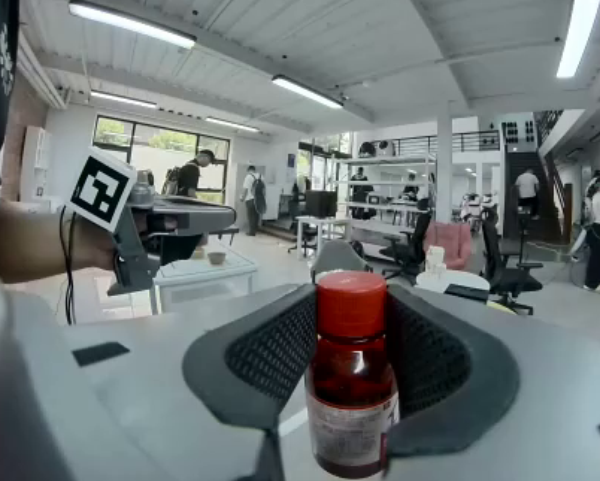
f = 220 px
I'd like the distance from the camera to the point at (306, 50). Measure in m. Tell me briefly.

2.07 m from the camera.

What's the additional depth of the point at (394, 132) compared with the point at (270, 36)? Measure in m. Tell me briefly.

3.42 m farther.

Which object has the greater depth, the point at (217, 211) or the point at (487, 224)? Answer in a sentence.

It's the point at (487, 224).

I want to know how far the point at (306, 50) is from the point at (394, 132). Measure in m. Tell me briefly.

Looks like 4.17 m.

